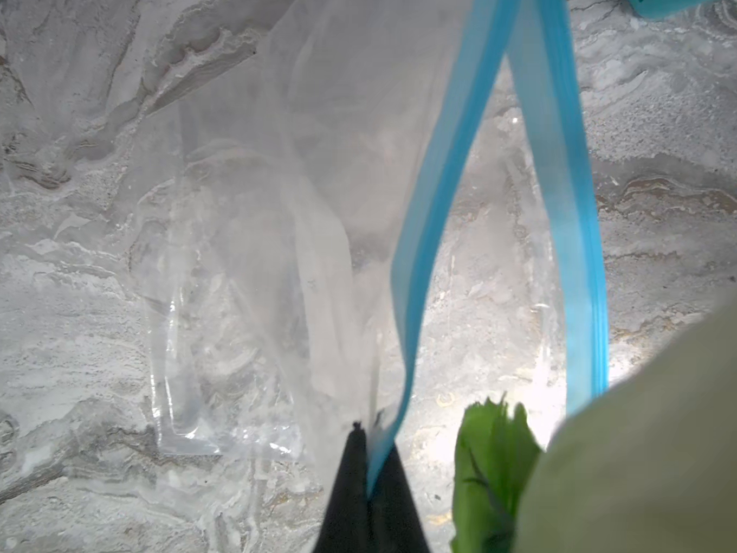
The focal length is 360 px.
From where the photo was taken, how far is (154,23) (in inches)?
11.41

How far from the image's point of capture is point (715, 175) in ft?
0.83

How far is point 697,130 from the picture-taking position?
25.2 centimetres

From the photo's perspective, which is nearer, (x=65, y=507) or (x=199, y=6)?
(x=199, y=6)

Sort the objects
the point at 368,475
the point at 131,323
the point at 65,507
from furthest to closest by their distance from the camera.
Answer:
the point at 65,507 > the point at 131,323 > the point at 368,475

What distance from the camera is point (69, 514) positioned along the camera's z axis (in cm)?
35.5

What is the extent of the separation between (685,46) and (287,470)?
0.43 meters

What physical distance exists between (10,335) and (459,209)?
41.2 centimetres

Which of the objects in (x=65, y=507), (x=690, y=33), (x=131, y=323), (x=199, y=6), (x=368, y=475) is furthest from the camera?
(x=65, y=507)

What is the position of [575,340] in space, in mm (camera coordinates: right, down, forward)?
(158, 44, 279)

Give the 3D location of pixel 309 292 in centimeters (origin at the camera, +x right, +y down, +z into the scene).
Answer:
(-4.8, 1.1, 30.3)

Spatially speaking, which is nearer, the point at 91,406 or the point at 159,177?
the point at 159,177

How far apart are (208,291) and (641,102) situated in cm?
36.4

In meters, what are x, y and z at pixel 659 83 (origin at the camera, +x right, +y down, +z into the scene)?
(0.212, -0.132, 0.250)

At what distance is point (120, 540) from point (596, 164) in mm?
502

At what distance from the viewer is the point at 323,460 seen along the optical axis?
317 millimetres

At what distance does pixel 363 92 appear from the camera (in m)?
0.28

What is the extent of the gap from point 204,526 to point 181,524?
0.85 inches

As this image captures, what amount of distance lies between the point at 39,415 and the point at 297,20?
39.8 centimetres

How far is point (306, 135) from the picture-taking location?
0.941ft

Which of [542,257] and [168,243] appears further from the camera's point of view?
[168,243]

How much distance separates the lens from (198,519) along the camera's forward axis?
339 mm

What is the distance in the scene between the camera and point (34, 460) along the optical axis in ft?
1.16
